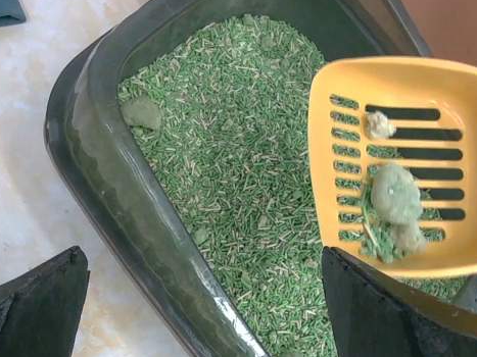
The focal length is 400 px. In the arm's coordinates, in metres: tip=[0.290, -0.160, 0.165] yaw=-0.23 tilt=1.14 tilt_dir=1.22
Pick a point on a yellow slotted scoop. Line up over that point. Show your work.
Yellow slotted scoop: at (457, 114)
Where the gripper would land: (176, 273)
Gap right in the picture ≈ 0.141 m
Gap up in the picture ≈ 0.081 m
Picture right, in the arm's axes = (cos(yaw), sin(yaw)) = (cos(-0.23), sin(-0.23)) = (0.974, -0.228)
Picture up, in the arm's axes = (-sin(yaw), cos(yaw)) = (0.228, 0.974)
Move = gap right * picture right + gap up * picture up = 0.141 * (0.974, -0.228) + 0.081 * (0.228, 0.974) = (0.156, 0.047) m
Goal = tip + move = (0.290, -0.160) + (0.156, 0.047) = (0.446, -0.113) m
Distance to move = sqrt(0.156^2 + 0.047^2) = 0.163 m
Lined up to begin with (within 0.02 m)? 0.163 >= 0.02, so no
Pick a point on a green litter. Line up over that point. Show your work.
Green litter: at (228, 152)
Where the gripper would land: (176, 273)
Gap right in the picture ≈ 0.050 m
Gap up in the picture ≈ 0.100 m
Picture right, in the arm's axes = (cos(yaw), sin(yaw)) = (cos(-0.23), sin(-0.23)) = (0.974, -0.228)
Picture up, in the arm's axes = (-sin(yaw), cos(yaw)) = (0.228, 0.974)
Move = gap right * picture right + gap up * picture up = 0.050 * (0.974, -0.228) + 0.100 * (0.228, 0.974) = (0.072, 0.086) m
Goal = tip + move = (0.290, -0.160) + (0.072, 0.086) = (0.362, -0.074) m
Distance to move = sqrt(0.072^2 + 0.086^2) = 0.112 m
Lined up to begin with (within 0.02 m)? 0.112 >= 0.02, so no
